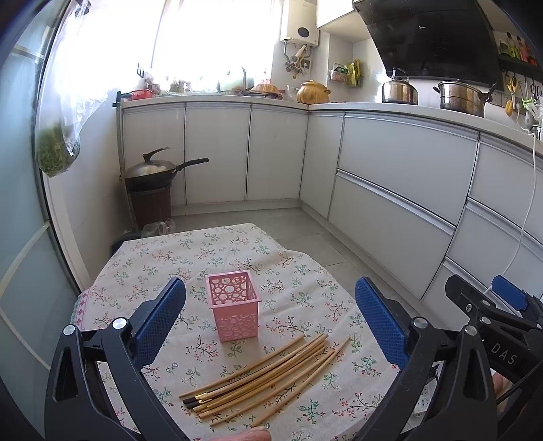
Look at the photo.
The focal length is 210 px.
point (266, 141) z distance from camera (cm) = 129.0
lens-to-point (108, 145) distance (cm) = 76.8
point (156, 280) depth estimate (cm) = 42.2
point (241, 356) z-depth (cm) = 29.4
